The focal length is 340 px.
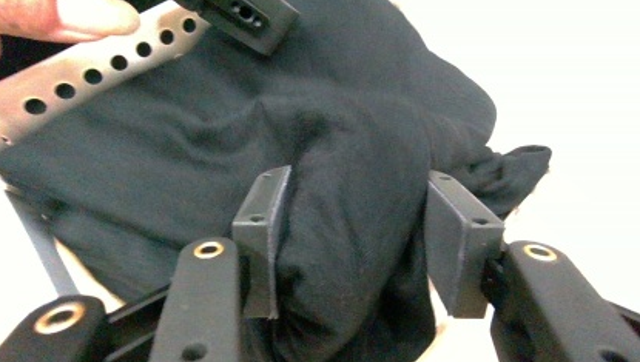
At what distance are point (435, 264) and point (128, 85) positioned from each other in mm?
181

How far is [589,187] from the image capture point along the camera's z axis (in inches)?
7.84

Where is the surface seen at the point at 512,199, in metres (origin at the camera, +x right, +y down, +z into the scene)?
(0.090, 0.009, 0.157)

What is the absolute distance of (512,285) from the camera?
0.063 m

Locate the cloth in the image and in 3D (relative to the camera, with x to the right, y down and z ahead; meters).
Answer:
(347, 181), at (0.008, 0.000, 0.098)

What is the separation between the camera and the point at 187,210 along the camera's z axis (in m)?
0.147

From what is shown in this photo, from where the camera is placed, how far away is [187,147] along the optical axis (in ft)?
0.536

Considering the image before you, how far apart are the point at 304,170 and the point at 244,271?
0.150 ft

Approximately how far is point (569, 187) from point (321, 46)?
0.168 meters

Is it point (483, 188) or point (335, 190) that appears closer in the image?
point (335, 190)

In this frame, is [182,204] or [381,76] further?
[381,76]

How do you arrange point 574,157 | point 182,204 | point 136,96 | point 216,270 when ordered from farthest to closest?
point 574,157 → point 136,96 → point 182,204 → point 216,270

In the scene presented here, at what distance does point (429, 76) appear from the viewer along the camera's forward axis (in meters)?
0.186

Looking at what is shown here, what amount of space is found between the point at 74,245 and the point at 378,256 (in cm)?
12.9

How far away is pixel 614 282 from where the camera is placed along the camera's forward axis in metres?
0.169

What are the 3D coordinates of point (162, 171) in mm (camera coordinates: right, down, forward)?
(-75, -4, 159)

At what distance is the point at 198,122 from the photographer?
0.550 ft

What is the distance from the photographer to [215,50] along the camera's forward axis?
0.616 ft
